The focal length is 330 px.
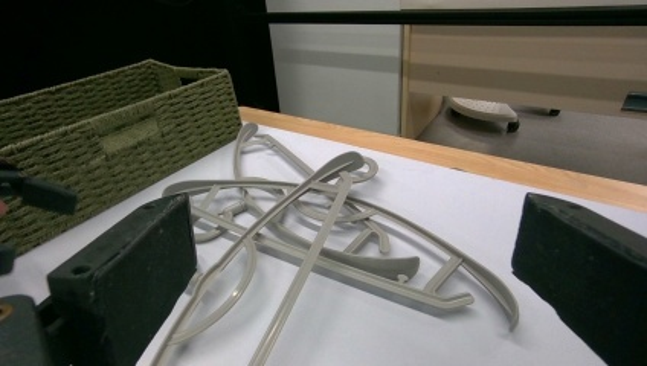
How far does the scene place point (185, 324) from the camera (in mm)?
295

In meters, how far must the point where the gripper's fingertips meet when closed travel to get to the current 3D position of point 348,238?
0.260

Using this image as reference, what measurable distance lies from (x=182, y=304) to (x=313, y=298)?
12.4 cm

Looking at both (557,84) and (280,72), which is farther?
(280,72)

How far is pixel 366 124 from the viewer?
172.0cm

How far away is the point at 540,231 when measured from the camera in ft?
0.265

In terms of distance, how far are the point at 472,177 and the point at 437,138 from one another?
144.4cm

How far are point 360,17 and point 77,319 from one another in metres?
1.258

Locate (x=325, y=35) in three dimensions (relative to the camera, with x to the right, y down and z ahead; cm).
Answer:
(1.3, -70.6, 159.0)

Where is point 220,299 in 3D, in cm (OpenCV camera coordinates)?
(-9.7, 11.1, 31.3)

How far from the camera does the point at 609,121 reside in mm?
1760

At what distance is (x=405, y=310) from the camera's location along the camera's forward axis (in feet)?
0.938

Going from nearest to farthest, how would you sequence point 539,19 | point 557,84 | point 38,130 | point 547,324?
point 547,324 → point 38,130 → point 539,19 → point 557,84

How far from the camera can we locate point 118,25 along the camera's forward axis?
42.89 inches

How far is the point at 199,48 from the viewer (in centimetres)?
135.4

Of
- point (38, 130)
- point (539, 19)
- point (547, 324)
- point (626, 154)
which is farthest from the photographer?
point (626, 154)

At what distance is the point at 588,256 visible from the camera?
6.9 cm

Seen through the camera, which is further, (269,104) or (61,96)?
(269,104)

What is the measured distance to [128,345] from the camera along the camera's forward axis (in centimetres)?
6.6

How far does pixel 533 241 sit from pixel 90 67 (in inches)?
51.84

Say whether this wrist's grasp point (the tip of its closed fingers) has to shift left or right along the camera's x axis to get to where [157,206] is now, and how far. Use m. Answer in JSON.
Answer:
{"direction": "left", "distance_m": 0.050}

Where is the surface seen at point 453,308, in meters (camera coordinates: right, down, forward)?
(0.111, 0.108, 0.281)

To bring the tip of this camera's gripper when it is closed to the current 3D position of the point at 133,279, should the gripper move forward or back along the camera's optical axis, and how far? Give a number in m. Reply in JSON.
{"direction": "back", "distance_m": 0.044}

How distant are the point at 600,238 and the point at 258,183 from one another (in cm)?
40.9

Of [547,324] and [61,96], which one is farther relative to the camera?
[61,96]

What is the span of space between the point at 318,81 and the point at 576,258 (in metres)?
1.754

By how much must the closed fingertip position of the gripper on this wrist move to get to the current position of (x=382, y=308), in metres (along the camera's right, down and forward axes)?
(0.043, 0.104, 0.176)
